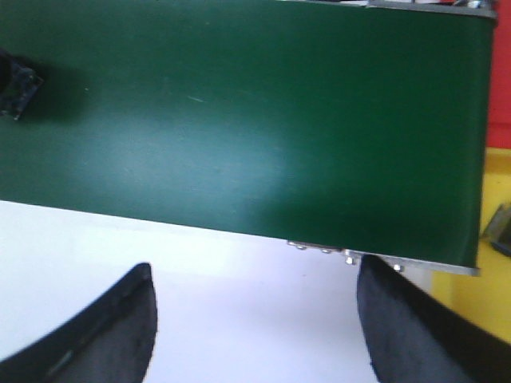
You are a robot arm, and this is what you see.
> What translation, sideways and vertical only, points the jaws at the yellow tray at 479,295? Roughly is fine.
0.16 metres to the right and 0.11 metres down to line up with the yellow tray at 479,295.
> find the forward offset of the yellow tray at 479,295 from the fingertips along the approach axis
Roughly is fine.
About 0.15 metres, forward only.
